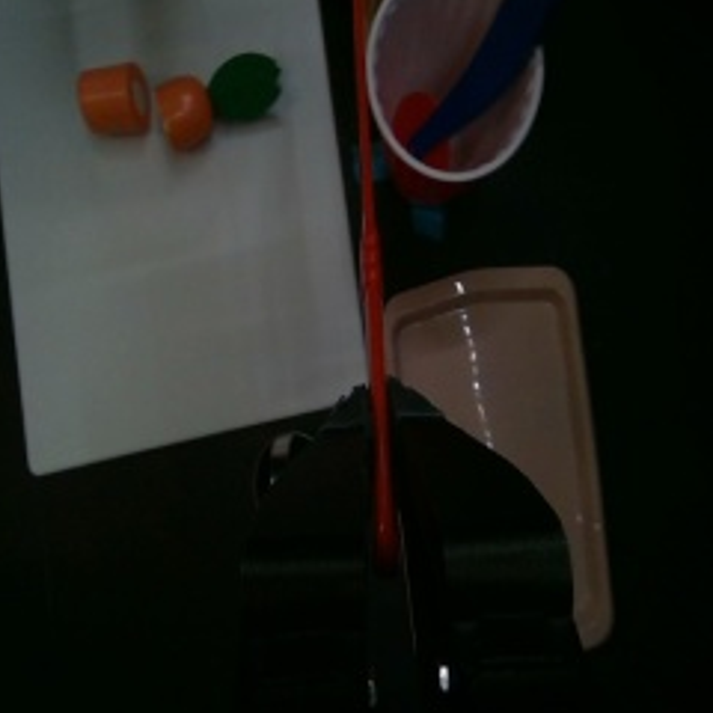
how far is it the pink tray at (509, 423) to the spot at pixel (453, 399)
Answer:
0.046 m
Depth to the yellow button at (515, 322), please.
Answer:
No yellow button in view
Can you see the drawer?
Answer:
No
